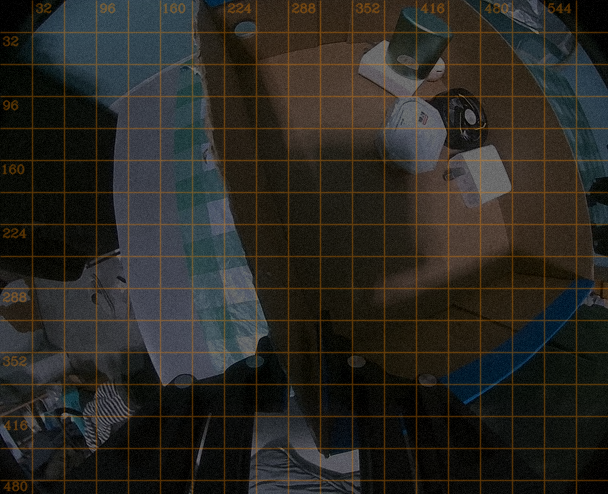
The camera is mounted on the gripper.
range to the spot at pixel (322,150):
18.0cm
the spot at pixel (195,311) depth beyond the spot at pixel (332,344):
10.0cm
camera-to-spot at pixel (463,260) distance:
17.6cm
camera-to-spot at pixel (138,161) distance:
19.0cm
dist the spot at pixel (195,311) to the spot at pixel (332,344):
14.7cm
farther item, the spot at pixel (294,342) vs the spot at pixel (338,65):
the spot at pixel (338,65)
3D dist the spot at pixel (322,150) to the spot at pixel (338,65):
10.7cm
